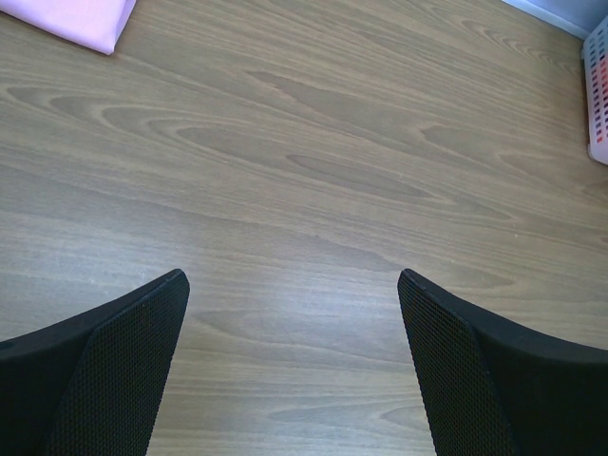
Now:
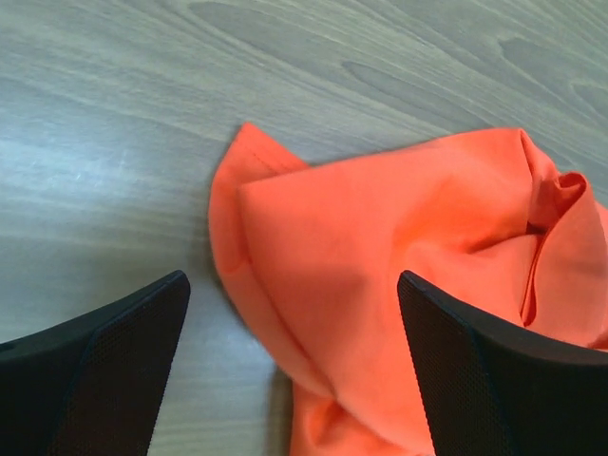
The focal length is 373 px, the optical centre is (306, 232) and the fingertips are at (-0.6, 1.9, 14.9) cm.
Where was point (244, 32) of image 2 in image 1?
[213, 143]
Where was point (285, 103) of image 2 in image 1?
[243, 185]
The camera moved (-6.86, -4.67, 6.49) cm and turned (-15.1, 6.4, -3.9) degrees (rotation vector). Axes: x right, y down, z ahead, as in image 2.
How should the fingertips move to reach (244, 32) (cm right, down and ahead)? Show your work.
Match in image 1: (213, 143)
Lens distortion: small
Without the rotation = (213, 143) rotated by (15.1, -6.4, 3.9) degrees = (165, 15)
Disparity in x = 165 − 244 = -79 px
Pixels from centre = 165 − 306 = -141 px
Depth = (focal length × move right − pixels from centre × move ahead) / disparity = (373 × (-6.86) − (-141) × 6.49) / (-79) = (-2558.78 − (-915.09)) / (-79) = -1643.69 / (-79) = 20.8 cm
Right of the camera ≈ -3.5 cm
Down from the camera ≈ -11.3 cm
Offset = (right, down, depth) − fingertips = (-3.5, -11.3, 20.8) − (-0.6, 1.9, 14.9) = (-2.9, -13.2, 5.9) cm
Between the fingers? no
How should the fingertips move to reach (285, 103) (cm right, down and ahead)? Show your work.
Match in image 1: (243, 185)
Lens distortion: small
Without the rotation = (243, 185) rotated by (15.1, -6.4, 3.9) degrees = (200, 70)
Disparity in x = 200 − 285 = -85 px
Pixels from centre = 200 − 306 = -106 px
Depth = (focal length × move right − pixels from centre × move ahead) / disparity = (373 × (-6.86) − (-106) × 6.49) / (-85) = (-2558.78 − (-687.94)) / (-85) = -1870.84 / (-85) = 22.0 cm
Right of the camera = (x − centre x) × depth / focal length = (285 − 306) × 22.0 / 373 = -1.2 cm
Down from the camera = (y − centre y) × depth / focal length = (103 − 232) × 22.0 / 373 = -7.6 cm
Offset = (right, down, depth) − fingertips = (-1.2, -7.6, 22.0) − (-0.6, 1.9, 14.9) = (-0.6, -9.5, 7.1) cm
Between the fingers? no
